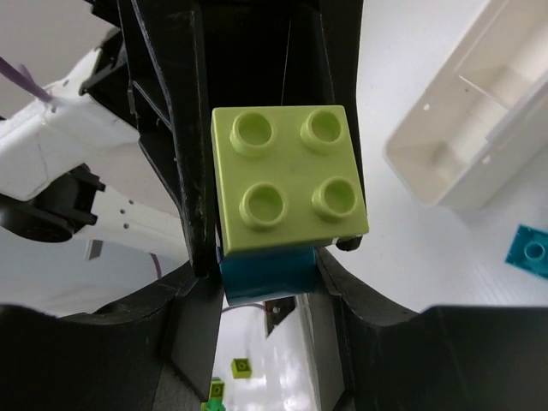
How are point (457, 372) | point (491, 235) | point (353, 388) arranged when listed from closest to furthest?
1. point (457, 372)
2. point (353, 388)
3. point (491, 235)

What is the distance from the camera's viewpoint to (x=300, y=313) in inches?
20.38

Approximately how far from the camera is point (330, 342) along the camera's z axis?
70mm

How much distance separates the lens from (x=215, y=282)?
0.109 metres

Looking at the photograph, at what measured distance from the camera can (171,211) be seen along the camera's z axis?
847 mm

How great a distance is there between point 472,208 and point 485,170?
0.155 feet

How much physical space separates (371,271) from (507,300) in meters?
0.160

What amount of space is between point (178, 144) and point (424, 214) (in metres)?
0.326

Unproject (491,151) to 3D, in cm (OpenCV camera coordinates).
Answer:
(15.4, -3.8, 24.5)

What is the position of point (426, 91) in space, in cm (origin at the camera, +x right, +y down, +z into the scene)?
(13.3, -10.3, 30.7)

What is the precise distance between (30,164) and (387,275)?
0.376 meters

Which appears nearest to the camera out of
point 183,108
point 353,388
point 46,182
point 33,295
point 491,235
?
point 353,388

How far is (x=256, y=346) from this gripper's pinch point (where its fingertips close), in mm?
554

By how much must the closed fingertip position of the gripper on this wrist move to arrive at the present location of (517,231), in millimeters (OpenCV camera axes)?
(181, 2, 97)

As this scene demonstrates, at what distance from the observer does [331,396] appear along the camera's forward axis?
7.5 centimetres

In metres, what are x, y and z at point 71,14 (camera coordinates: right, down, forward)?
(-0.337, -0.303, 0.533)

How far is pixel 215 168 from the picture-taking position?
80 millimetres

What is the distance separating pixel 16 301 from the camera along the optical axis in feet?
8.208

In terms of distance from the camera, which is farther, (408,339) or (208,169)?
(208,169)

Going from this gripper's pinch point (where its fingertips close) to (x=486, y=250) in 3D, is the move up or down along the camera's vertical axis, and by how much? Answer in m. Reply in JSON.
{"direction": "down", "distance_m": 0.022}

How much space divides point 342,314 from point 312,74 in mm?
73

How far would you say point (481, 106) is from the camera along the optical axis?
0.315m

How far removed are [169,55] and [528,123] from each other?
0.254 metres

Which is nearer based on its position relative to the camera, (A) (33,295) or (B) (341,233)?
(B) (341,233)

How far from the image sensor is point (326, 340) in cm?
7.7

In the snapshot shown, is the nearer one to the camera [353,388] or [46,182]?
[353,388]

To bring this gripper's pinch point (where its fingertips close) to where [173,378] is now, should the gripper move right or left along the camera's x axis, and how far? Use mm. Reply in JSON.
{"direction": "left", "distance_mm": 17}
